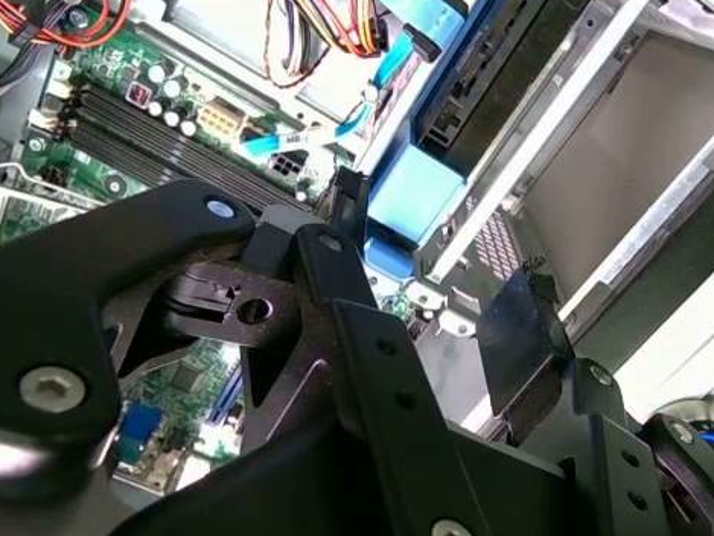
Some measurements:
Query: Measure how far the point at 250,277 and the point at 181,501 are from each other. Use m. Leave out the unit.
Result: 0.045
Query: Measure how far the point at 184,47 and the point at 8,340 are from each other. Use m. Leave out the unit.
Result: 0.276
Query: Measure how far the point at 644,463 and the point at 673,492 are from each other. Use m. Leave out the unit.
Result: 0.022
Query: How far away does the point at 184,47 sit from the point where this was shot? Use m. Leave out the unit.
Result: 0.311
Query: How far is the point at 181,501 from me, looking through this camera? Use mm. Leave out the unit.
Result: 63
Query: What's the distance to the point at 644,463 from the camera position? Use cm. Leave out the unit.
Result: 8.9
